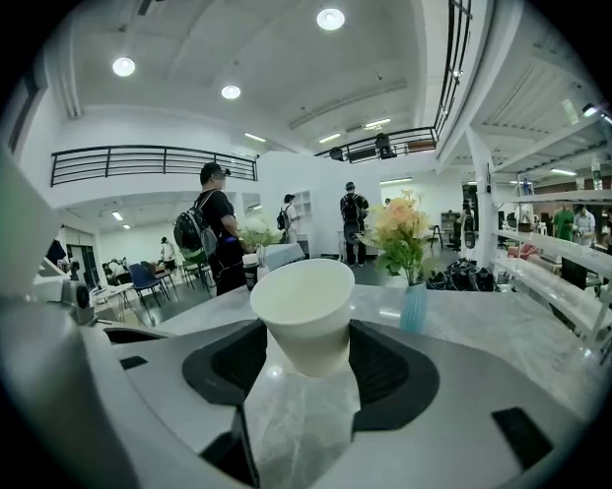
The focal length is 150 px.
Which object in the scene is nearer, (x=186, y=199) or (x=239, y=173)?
(x=186, y=199)

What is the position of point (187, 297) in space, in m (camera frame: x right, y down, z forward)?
(-2.237, 0.991, 2.285)

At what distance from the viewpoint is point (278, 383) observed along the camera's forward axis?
0.203 meters

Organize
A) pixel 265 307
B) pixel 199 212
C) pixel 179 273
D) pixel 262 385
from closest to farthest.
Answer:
1. pixel 265 307
2. pixel 262 385
3. pixel 199 212
4. pixel 179 273

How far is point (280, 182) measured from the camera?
416.6cm

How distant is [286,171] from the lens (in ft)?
13.290

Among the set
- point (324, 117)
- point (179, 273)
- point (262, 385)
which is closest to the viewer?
point (262, 385)

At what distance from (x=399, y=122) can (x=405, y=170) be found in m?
2.171

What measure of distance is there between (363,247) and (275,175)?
324.2cm

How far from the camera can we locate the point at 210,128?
355.0cm

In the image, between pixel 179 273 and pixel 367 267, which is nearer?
pixel 367 267

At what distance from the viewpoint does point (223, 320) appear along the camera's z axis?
414 mm

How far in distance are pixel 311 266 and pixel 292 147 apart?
7205 mm

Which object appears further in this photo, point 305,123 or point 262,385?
point 305,123

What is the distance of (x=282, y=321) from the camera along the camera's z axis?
6.9 centimetres

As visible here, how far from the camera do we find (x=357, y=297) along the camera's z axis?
0.476m

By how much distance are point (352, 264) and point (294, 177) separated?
279.1cm

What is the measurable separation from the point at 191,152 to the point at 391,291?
17.077ft

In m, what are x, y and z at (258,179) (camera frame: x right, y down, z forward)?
(-1.535, -2.122, 4.523)

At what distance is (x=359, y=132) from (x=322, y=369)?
670.1 centimetres

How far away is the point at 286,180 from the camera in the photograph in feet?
13.404

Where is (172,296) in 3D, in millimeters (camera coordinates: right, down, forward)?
(-2710, 1043, 2334)

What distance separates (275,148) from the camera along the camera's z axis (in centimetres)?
553.4
